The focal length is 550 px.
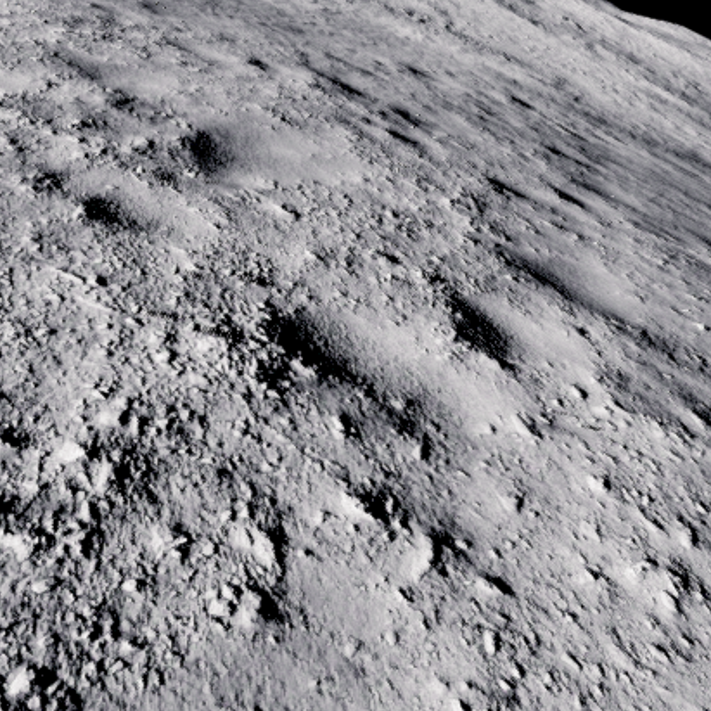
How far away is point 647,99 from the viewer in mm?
24539

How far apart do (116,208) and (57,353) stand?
128 centimetres

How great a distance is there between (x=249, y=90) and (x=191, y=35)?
242cm

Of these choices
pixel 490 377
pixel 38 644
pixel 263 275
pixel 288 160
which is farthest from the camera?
pixel 288 160

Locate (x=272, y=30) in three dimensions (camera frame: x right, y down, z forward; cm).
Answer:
(-150, -573, 1052)

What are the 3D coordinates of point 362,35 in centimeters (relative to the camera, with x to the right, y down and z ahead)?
(15, -808, 1513)

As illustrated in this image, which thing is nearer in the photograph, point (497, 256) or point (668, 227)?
point (497, 256)

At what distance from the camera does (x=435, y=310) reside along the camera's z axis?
3.04 m

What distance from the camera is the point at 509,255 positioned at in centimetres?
407

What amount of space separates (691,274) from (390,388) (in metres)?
4.11

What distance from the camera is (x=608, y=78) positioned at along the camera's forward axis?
997 inches

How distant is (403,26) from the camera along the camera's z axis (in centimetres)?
1953

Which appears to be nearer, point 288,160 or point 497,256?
point 497,256

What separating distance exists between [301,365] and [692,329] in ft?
9.81

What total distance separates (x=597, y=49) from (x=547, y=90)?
53.3 ft

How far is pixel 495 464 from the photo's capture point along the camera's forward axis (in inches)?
83.4

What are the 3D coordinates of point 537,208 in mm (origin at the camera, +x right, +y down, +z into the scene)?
(1719, -1362, 5474)

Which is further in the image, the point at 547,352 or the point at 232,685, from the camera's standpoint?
the point at 547,352

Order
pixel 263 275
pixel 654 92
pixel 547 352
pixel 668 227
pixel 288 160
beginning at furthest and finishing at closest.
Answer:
pixel 654 92 > pixel 668 227 > pixel 288 160 > pixel 547 352 > pixel 263 275

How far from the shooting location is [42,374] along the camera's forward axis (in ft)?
6.04

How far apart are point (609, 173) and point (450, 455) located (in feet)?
28.0

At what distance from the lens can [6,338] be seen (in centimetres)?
194

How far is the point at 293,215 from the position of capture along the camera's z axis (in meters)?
3.54
